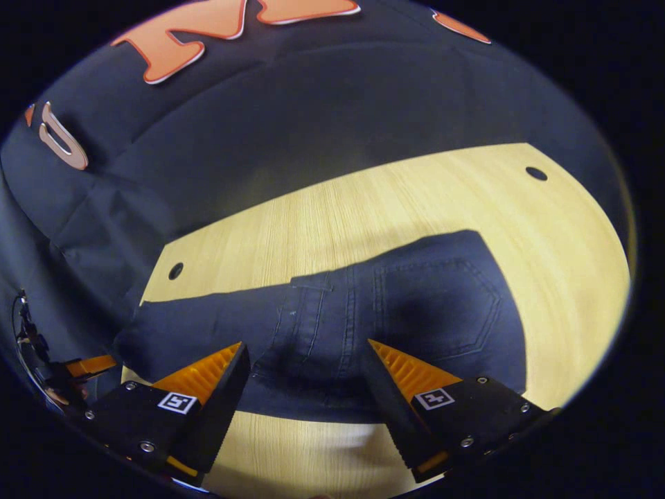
**Question:** Give me the direct distance from the point at (x=131, y=174) to the point at (x=283, y=101). (in centimetres) Use a full sentence.
**Answer:** The 3D distance between the point at (x=131, y=174) and the point at (x=283, y=101) comes to 36.1 centimeters.

**Question:** Give me the direct distance from the point at (x=325, y=306) to the point at (x=185, y=177). (in centimetres) Use a full sentence.
**Answer:** The 3D distance between the point at (x=325, y=306) and the point at (x=185, y=177) comes to 39.1 centimeters.

**Question:** Give me the direct distance from the point at (x=128, y=278) to the point at (x=194, y=99). (in centimetres) Use a full sentence.
**Answer:** The 3D distance between the point at (x=128, y=278) and the point at (x=194, y=99) comes to 61.8 centimeters.

**Question:** Range to the point at (x=325, y=306)? (in centimetres) Use a full sentence.
**Answer:** Along the camera's viewing axis, the point at (x=325, y=306) is 26.0 centimeters out.

**Question:** Find the depth of the point at (x=185, y=177). (in centimetres) Use a full sentence.
**Answer:** In camera coordinates, the point at (x=185, y=177) has a depth of 35.6 centimeters.

**Question:** Please compare the point at (x=194, y=99) and the point at (x=131, y=174) and say which is nearer to the camera. Use a full sentence.
**Answer:** Between the point at (x=194, y=99) and the point at (x=131, y=174), the one that comes first in depth is the point at (x=194, y=99).

